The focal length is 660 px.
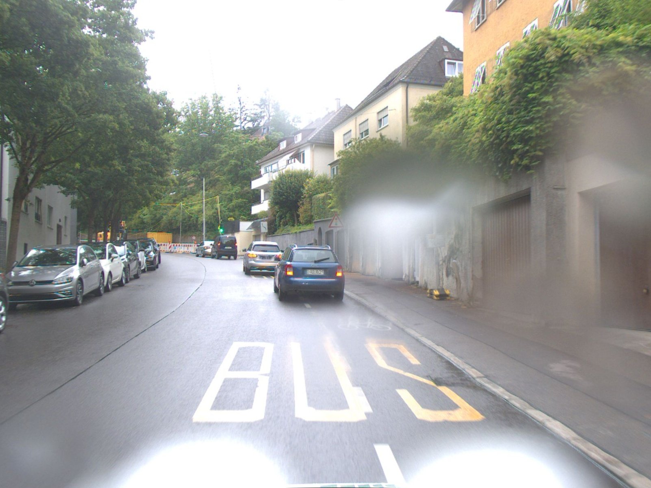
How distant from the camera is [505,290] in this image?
1430 cm

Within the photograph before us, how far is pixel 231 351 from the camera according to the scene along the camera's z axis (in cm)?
927

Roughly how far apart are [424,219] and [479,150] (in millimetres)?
4634

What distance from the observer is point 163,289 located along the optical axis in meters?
20.9

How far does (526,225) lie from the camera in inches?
521

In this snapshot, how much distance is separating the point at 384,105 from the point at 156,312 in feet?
114

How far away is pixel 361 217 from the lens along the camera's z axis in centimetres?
2711

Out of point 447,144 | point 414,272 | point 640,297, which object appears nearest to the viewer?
point 640,297

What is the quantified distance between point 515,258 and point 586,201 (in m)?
2.71

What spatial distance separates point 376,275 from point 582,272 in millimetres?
16251

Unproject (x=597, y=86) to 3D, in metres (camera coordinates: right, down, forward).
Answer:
(4.70, -2.60, 11.24)

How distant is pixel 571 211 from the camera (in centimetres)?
1165

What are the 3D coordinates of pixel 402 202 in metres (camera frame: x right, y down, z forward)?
(2.51, -1.29, 21.38)

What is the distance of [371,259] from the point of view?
28766 mm

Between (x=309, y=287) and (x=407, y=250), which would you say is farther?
(x=407, y=250)

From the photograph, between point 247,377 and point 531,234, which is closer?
point 247,377

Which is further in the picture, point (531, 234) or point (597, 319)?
point (531, 234)

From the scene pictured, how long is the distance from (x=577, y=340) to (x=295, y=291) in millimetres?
8328

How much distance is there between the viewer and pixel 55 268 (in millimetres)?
16219

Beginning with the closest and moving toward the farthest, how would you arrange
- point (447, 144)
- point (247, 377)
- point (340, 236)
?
point (247, 377) → point (447, 144) → point (340, 236)

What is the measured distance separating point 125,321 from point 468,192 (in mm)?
8567

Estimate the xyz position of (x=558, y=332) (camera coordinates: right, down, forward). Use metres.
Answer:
(3.74, 1.35, 10.51)

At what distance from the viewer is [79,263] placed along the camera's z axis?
17014mm
